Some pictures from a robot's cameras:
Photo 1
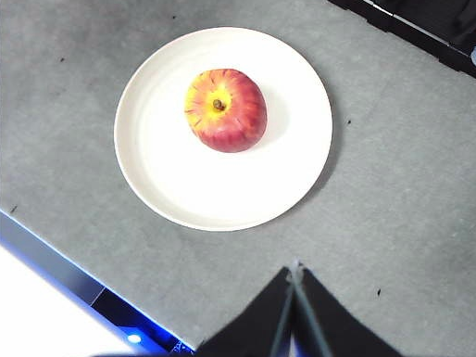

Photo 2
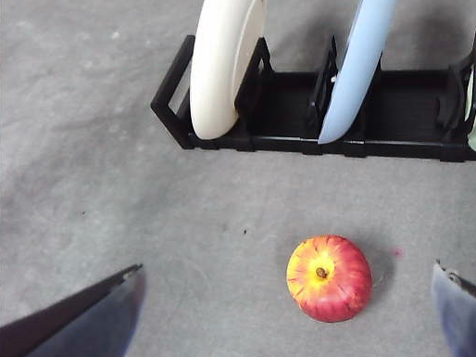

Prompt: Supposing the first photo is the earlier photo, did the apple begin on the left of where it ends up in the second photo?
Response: Yes.

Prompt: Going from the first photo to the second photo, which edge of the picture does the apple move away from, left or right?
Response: Left.

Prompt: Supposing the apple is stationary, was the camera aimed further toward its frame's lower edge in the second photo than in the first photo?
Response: No.

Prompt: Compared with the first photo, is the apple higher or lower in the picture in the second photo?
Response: Lower.

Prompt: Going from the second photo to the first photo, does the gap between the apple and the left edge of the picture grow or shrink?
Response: Shrink.

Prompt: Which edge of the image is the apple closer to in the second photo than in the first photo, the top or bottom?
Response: Bottom.

